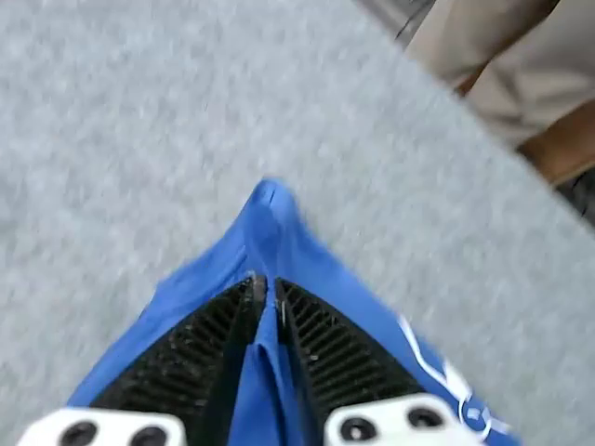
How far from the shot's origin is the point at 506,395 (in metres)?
0.28

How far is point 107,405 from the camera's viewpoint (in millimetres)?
80

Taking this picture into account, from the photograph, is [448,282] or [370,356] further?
[448,282]

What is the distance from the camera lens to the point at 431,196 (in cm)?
31.8

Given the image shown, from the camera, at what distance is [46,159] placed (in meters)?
0.28

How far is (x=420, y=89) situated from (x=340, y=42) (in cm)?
7.6

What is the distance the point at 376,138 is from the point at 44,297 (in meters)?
0.25

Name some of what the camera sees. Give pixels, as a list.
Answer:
- blue shirt [270,223]

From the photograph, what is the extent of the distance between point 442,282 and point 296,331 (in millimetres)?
221

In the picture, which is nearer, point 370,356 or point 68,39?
point 370,356

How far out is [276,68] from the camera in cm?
32.6

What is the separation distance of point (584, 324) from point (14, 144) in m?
0.41

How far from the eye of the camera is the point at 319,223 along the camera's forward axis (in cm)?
29.7

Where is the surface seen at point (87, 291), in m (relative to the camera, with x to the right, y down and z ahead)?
(-0.117, 0.044, 0.252)

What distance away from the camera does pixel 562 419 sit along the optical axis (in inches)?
10.97

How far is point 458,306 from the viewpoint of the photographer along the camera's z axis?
11.64 inches

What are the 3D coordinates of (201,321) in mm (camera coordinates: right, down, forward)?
(-22, 27, 110)

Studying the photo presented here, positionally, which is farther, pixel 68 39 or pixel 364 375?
pixel 68 39
